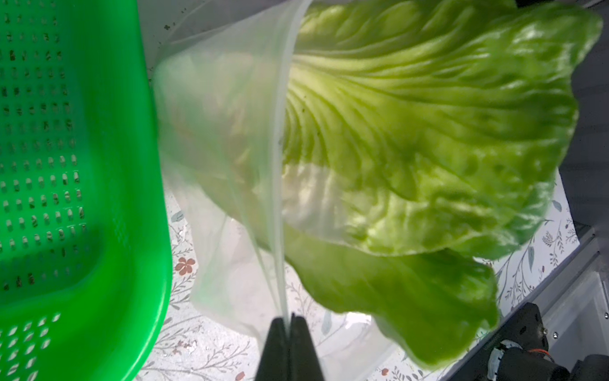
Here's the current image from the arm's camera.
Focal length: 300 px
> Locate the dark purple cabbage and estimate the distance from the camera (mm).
Not visible
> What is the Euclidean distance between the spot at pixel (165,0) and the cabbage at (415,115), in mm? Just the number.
236
